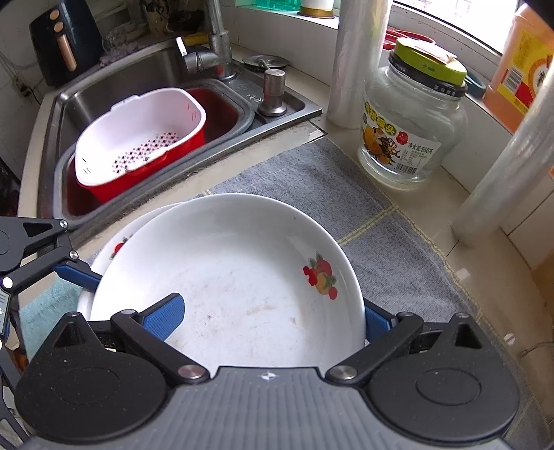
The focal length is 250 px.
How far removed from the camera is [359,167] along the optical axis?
0.27 meters

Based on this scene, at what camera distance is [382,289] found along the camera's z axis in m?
0.20

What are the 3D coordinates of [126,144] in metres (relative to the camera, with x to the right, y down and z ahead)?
(-0.254, -0.166, 0.394)

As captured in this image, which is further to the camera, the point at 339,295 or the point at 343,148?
the point at 343,148

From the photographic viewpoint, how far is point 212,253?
6.61 inches

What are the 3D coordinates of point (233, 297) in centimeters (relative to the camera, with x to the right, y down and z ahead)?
(-2.1, 3.8, 15.7)

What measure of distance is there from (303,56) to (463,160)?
0.31 metres

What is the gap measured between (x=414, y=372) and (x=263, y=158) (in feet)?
0.86

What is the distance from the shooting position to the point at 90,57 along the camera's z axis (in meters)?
0.53

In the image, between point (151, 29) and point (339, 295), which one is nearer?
point (339, 295)

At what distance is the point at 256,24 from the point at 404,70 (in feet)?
1.33

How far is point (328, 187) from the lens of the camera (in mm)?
252

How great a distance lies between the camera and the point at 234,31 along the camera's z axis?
46.8 centimetres

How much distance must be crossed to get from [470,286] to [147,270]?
0.951 feet

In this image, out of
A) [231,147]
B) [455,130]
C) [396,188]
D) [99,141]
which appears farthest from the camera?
[99,141]

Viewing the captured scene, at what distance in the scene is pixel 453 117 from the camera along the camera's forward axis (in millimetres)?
171

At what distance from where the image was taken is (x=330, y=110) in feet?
1.01

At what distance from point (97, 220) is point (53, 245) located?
0.10m

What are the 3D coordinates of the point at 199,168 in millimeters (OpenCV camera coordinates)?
(-76, -76, 273)

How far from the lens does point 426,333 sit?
2.97 inches

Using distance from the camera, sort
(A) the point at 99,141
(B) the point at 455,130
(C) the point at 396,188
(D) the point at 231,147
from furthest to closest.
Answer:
(A) the point at 99,141
(D) the point at 231,147
(C) the point at 396,188
(B) the point at 455,130

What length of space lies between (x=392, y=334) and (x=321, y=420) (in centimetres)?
4.4

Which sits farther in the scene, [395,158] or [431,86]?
[395,158]
